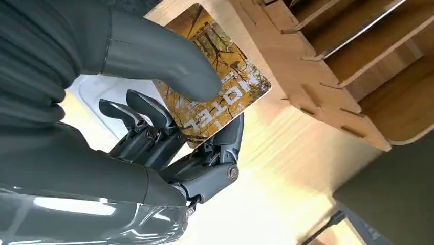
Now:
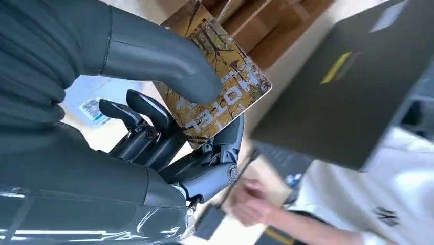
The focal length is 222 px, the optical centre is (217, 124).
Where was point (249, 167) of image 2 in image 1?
[327, 231]
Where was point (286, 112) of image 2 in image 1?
[403, 176]
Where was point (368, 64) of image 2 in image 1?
out of view
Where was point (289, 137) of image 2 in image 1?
[406, 225]
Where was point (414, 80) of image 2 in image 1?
out of view
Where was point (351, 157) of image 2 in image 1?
out of view
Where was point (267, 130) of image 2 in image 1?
[366, 194]
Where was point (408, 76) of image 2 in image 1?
out of view
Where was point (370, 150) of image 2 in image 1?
out of view
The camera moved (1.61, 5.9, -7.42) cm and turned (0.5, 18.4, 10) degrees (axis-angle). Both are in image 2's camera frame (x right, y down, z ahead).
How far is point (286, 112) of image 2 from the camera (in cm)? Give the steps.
Same point in image 1: (403, 176)
Lens distortion: small
Corrected for the turn = (403, 176) rotated by (-0.5, -18.4, -10) degrees = (310, 147)
Disparity in y = 147 - 112 = 35 px
Pixels from centre = 147 - 124 = 23 px
Depth = (focal length * move down - pixels from centre * move ahead) / disparity = (222 * 5.9 - 23 * (-7.42)) / 35 = (1309.8 - (-170.66)) / 35 = 1480.46 / 35 = 42.3 cm
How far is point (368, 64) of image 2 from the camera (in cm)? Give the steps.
Same point in image 1: out of view, so can't triangulate
Estimated depth ~ 34.1 cm
